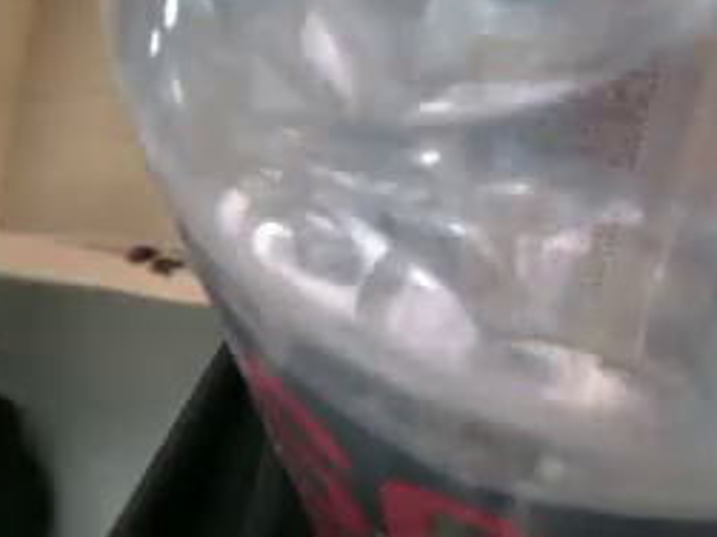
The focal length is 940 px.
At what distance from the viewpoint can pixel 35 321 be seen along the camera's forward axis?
6.891 feet

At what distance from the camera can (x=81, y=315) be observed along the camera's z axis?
1.993 metres

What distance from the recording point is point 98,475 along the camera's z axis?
189.1cm

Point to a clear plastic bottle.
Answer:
[695, 178]

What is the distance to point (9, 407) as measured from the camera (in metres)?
2.110

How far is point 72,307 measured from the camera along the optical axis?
201.5 cm

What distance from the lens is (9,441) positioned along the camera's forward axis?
6.741 feet
